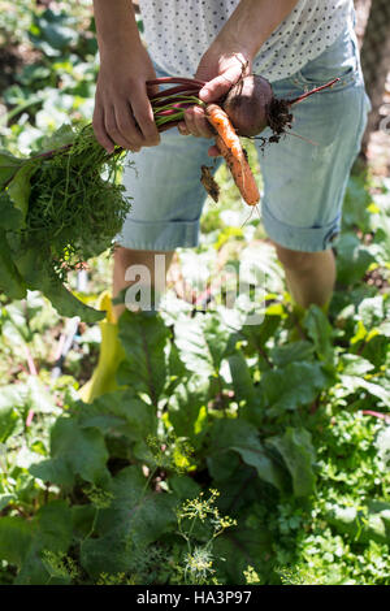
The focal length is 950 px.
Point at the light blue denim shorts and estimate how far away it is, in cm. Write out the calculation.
Location: (282, 167)
Endpoints: (118, 237), (368, 109)
Size in pixels = √((368 − 118)² + (237 − 109)²) = 281 px
True size ≈ 48.1 cm
Distance = focal length × true size ÷ size in pixels = 950 × 48.1 ÷ 281 = 162.6 cm
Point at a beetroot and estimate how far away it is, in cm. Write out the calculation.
Location: (260, 107)
Endpoints: (222, 105), (333, 83)
Size in pixels = √((333 − 222)² + (105 − 83)²) = 113 px
True size ≈ 14.6 cm
Distance = focal length × true size ÷ size in pixels = 950 × 14.6 ÷ 113 = 122.7 cm
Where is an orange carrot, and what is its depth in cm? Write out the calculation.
Location: (233, 154)
Endpoints: (211, 104), (255, 204)
Size in pixels = √((255 − 211)² + (204 − 104)²) = 109 px
True size ≈ 13.9 cm
Distance = focal length × true size ÷ size in pixels = 950 × 13.9 ÷ 109 = 121.1 cm
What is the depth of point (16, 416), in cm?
174.4
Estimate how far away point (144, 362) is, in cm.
178.1
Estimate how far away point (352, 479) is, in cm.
174.7
